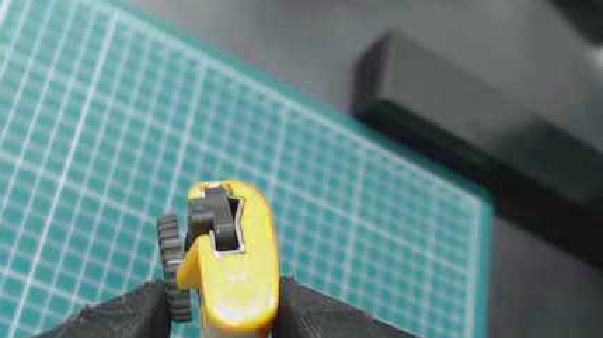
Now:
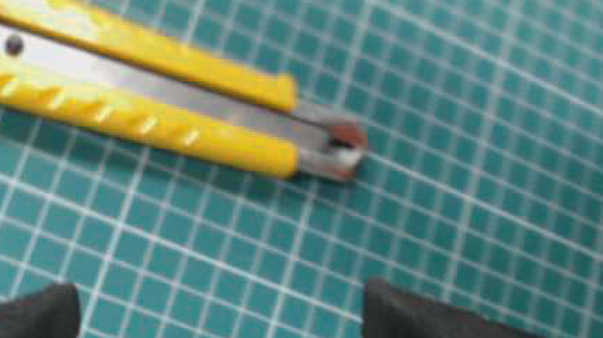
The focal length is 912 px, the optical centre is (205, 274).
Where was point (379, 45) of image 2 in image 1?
hidden
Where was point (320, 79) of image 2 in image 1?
hidden
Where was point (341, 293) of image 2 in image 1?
out of view
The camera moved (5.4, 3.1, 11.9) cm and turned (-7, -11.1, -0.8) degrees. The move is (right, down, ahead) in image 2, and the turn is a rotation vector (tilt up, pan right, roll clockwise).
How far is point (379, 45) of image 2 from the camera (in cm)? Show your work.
Match in image 1: hidden, so can't triangulate
Estimated depth: about 27.2 cm
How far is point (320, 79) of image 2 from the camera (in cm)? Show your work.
Match in image 1: hidden, so can't triangulate
Estimated depth: about 26.4 cm
